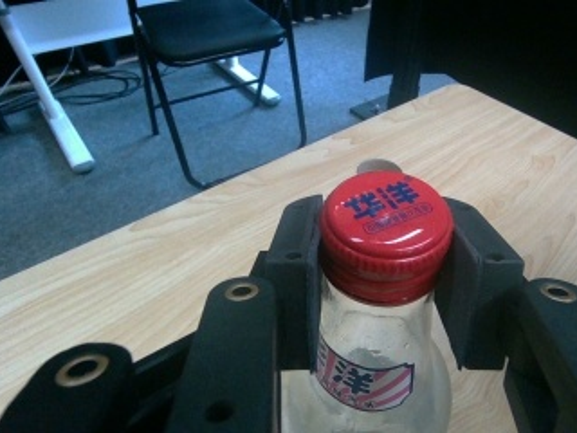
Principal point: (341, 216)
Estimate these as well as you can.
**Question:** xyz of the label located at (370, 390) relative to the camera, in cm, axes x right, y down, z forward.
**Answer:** [0.7, 4.3, 9.6]

